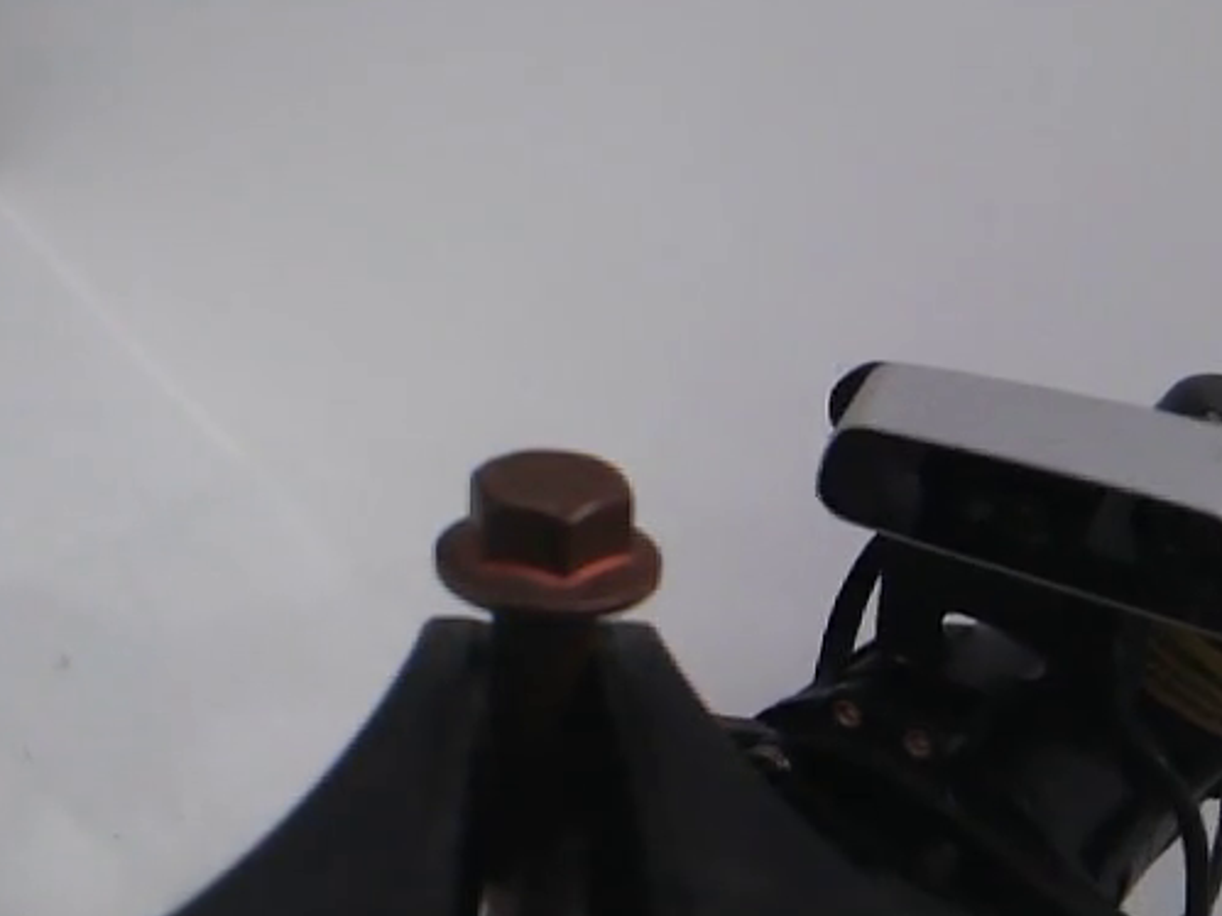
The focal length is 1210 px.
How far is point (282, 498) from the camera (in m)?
0.775
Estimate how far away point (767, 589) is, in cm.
71.8
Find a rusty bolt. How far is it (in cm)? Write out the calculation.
Location: (549, 542)
Edge pixels: (446, 533), (640, 533)
Apparent size = 640 − 446 = 194 px
Actual size ≈ 1.7 cm
Depth = focal length × actual size / apparent size = 1210 × 1.7 / 194 = 10.6 cm
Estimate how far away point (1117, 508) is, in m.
0.193
